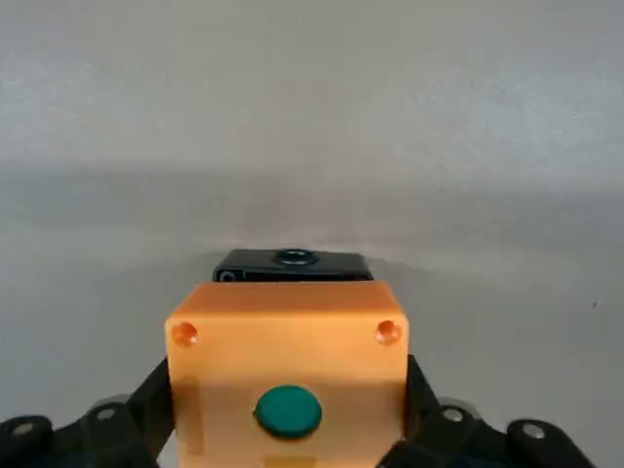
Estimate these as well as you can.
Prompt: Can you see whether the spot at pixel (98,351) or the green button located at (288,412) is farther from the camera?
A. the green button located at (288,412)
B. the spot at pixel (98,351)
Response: B

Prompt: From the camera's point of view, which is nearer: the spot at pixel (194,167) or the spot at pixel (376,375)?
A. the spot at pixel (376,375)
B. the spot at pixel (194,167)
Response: A

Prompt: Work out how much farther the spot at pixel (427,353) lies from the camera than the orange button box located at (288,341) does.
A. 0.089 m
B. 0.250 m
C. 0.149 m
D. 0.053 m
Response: A

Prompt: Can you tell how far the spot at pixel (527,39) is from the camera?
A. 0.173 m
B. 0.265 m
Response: A

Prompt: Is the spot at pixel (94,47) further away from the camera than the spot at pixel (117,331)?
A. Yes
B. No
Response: B

